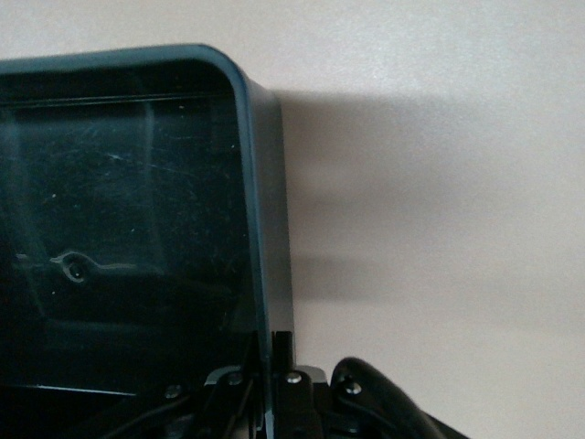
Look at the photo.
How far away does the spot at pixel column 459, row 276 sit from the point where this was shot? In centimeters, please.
Looks like 21.2 cm.
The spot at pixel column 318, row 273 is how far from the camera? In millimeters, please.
Around 225 mm.
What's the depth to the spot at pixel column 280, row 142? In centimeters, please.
The depth is 18.2 cm.
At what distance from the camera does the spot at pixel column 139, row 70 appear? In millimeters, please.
Depth: 117 mm.
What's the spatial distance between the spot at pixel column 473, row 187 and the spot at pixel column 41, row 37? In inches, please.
Roughly 10.1 in.
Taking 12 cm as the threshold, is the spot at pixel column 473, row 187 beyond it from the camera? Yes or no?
Yes.
